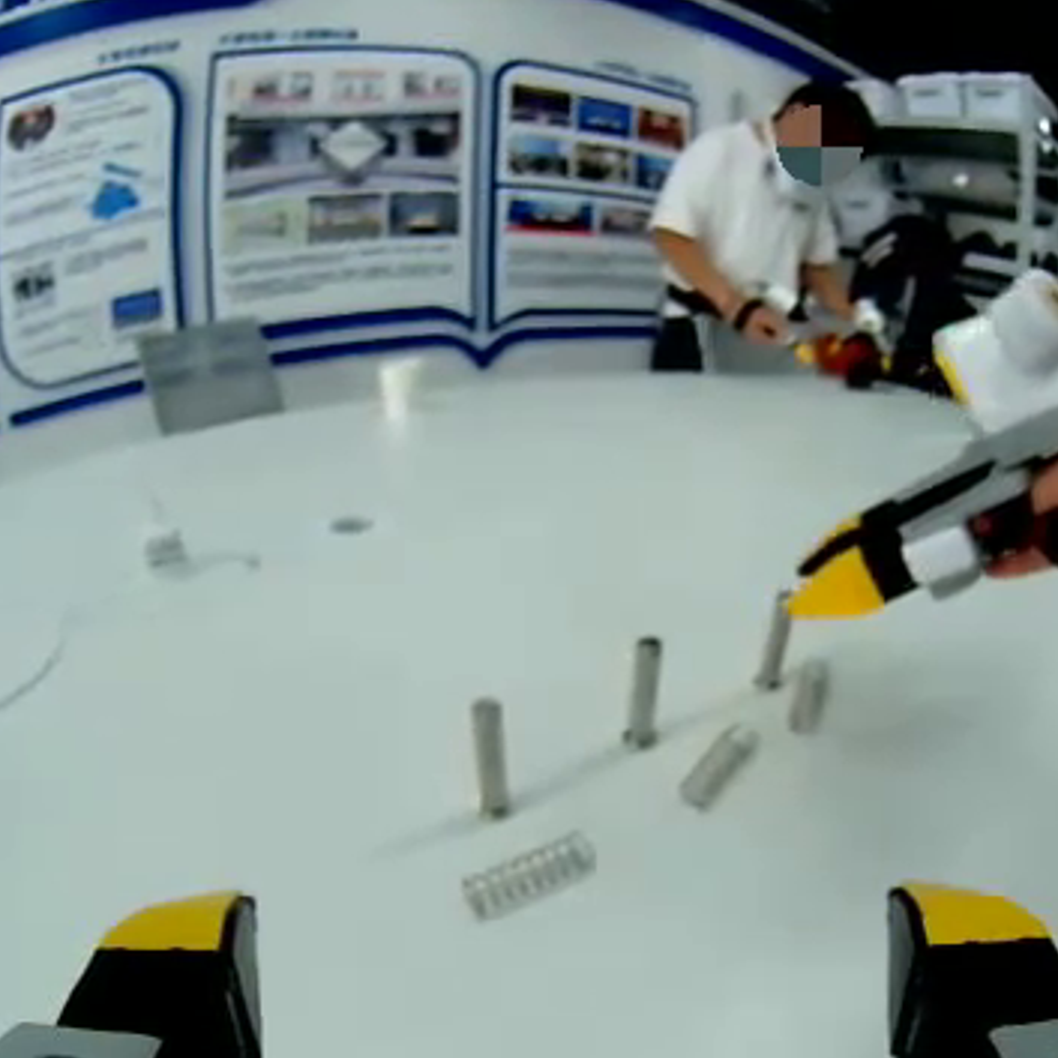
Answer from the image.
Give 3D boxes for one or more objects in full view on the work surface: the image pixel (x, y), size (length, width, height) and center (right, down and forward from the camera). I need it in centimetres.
1. metal cylindrical rod: [487, 717]; [1.2, 0.7, 5.8]; [-1.6, 9.6, 24.4] cm

